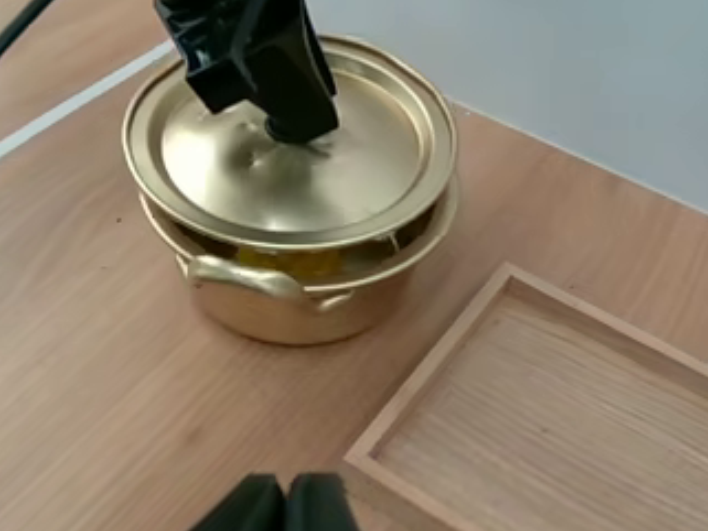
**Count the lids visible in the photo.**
There is one lid.

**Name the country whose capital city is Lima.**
Peru

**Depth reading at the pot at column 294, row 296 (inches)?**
I'd say 15.2 inches.

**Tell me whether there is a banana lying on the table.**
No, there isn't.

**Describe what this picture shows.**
A black robotic gripper holds a gold-coloured lid over a matching metal pot on a wood-grain surface, next to a shallow wooden tray.

